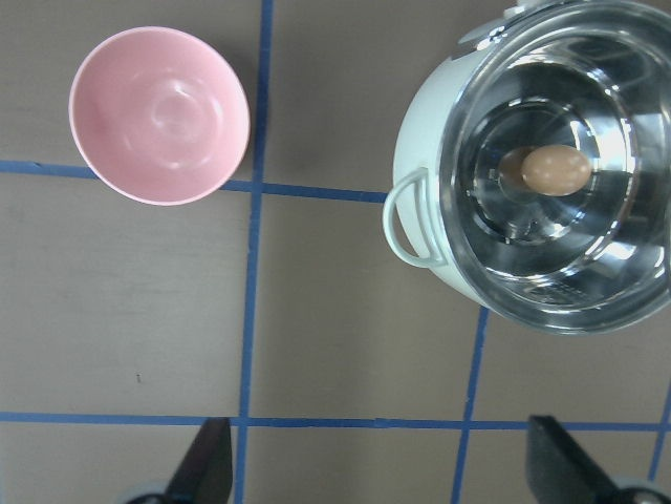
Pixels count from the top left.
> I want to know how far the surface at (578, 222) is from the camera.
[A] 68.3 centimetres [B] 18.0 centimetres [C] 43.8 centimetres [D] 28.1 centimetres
C
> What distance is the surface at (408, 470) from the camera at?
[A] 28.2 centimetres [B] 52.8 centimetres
B
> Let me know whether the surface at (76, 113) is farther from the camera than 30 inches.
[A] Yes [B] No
B
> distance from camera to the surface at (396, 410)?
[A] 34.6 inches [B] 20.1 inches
B
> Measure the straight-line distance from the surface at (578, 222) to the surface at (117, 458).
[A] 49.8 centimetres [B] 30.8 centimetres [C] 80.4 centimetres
A
